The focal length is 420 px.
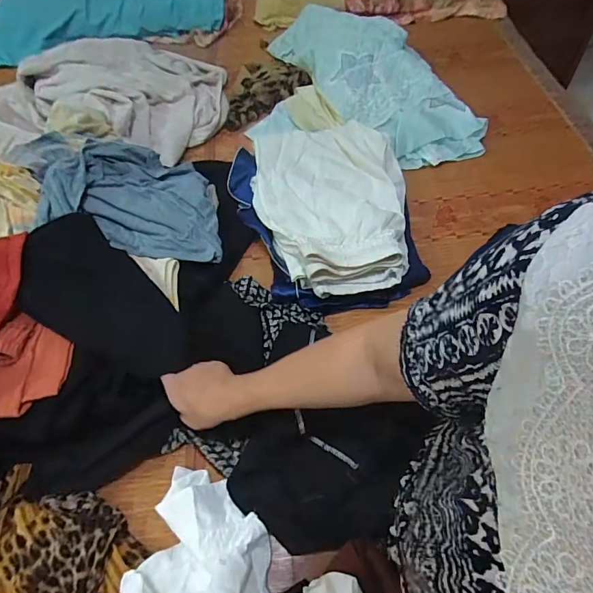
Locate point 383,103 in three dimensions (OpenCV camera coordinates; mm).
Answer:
(198, -431, 941)

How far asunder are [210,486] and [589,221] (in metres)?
0.517

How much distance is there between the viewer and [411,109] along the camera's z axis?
914 mm

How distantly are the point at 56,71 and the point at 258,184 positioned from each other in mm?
560

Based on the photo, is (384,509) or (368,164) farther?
(368,164)

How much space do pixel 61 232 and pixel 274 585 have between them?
1.900 ft

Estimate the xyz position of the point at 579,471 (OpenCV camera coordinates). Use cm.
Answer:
(12.7, 7.8, 18.0)

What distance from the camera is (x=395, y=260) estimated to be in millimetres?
670

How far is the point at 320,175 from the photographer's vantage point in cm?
81.5

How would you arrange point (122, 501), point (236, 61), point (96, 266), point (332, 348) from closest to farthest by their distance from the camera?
point (332, 348) → point (122, 501) → point (96, 266) → point (236, 61)

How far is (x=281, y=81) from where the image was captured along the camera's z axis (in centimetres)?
102.7

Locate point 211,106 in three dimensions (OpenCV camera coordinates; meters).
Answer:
(-0.195, -0.442, 1.001)

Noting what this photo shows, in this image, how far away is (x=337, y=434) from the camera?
0.554m

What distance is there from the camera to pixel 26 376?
1.933ft

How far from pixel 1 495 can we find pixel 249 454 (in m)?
0.337

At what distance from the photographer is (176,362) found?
611mm

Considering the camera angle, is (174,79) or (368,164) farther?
(174,79)

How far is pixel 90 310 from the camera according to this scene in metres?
0.646

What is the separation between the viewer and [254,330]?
2.229ft

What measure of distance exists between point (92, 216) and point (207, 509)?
488mm

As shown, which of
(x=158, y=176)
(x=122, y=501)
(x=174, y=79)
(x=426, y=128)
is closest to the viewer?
(x=122, y=501)

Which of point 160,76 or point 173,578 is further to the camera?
point 160,76

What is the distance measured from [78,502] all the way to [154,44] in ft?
3.932
